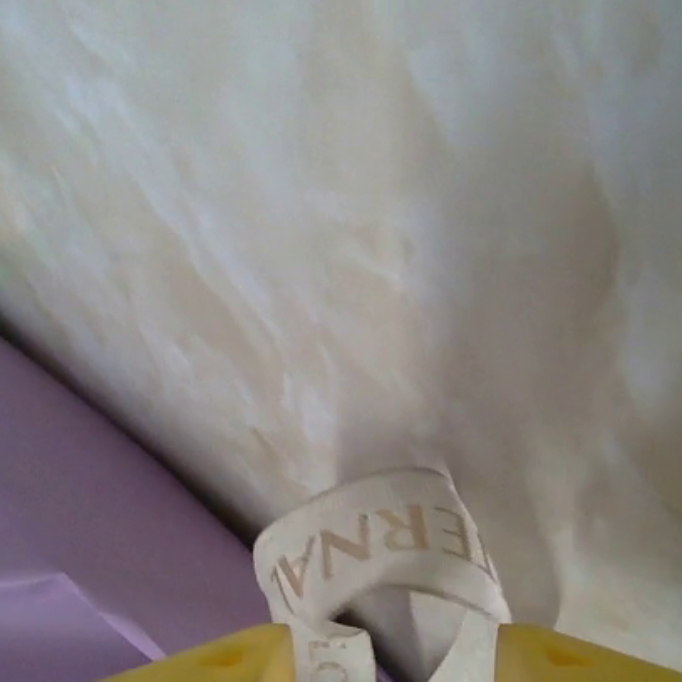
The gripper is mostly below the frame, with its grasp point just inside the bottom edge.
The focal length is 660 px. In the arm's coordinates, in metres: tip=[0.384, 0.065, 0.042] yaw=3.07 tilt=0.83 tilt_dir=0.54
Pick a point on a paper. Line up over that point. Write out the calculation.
Paper: pixel (5, 535)
Where the gripper would land: (464, 578)
Gap right in the picture ≈ -0.143 m
Gap up in the picture ≈ -0.100 m, after correcting for the viewing angle (in raw pixels, the point is above the landing spot)
Picture right, in the arm's axes = (cos(yaw), sin(yaw)) = (cos(3.07), sin(3.07)) = (-0.997, 0.072)
Picture up, in the arm's axes = (-sin(yaw), cos(yaw)) = (-0.072, -0.997)
Move = gap right × picture right + gap up × picture up = -0.143 × (-0.997, 0.072) + (-0.100) × (-0.072, -0.997) = (0.150, 0.089) m
New position = tip + move = (0.384, 0.065) + (0.150, 0.089) = (0.534, 0.154) m
Distance to move = √(0.150² + 0.089²) = 0.174 m
Lined up already (within 0.02 m)? 0.174 ≥ 0.02, so no
